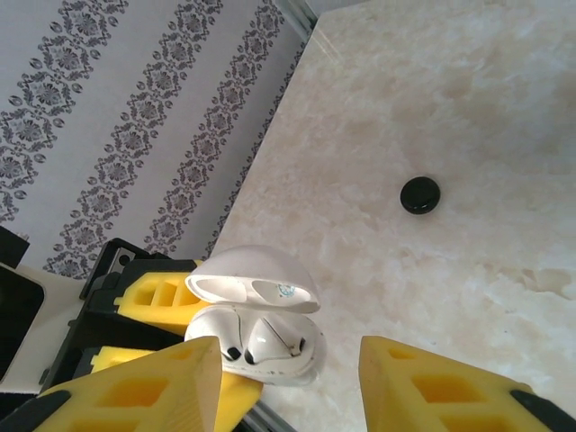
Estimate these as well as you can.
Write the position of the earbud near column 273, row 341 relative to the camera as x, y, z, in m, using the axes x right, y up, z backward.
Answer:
[-0.005, -0.038, -0.109]
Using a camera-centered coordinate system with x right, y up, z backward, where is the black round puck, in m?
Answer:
[0.165, 0.033, -0.440]
